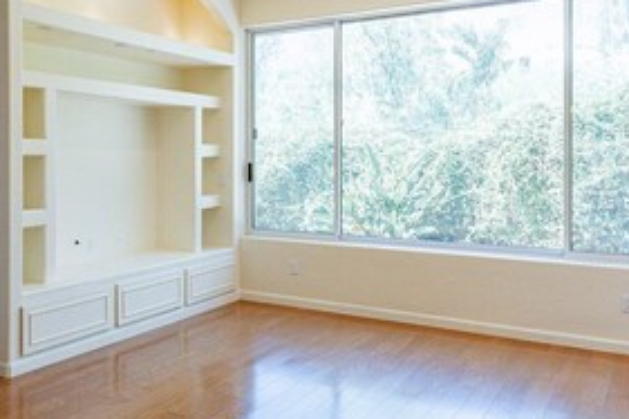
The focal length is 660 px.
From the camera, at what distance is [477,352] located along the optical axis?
501 cm

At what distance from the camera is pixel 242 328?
17.4 feet

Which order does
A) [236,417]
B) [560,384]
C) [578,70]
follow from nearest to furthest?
[236,417] < [560,384] < [578,70]

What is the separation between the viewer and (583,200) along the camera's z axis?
5295 millimetres

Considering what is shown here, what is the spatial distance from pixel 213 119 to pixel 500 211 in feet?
8.47

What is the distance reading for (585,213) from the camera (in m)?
5.30

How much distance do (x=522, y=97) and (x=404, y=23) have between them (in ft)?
3.65

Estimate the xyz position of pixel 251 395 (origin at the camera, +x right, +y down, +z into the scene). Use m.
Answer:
(-0.39, 1.06, 3.87)

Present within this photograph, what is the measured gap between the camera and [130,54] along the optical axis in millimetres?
5225

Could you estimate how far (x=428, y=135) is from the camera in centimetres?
568

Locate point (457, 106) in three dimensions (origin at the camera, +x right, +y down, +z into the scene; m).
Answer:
(1.09, -0.84, 5.57)

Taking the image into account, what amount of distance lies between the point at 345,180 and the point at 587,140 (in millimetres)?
1841

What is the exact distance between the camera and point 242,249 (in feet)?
20.5

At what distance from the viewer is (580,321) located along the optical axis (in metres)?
5.24

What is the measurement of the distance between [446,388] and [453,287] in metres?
1.42

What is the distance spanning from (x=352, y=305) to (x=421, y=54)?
7.16 ft

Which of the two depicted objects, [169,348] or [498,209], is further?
[498,209]

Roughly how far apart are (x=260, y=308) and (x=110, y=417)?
106 inches

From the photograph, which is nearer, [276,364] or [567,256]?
[276,364]

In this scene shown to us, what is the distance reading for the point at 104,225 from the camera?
17.4 feet

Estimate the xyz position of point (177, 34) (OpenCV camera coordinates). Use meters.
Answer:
(-1.30, -1.66, 6.00)

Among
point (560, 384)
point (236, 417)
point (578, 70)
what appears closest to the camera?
point (236, 417)

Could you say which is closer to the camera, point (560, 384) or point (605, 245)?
point (560, 384)
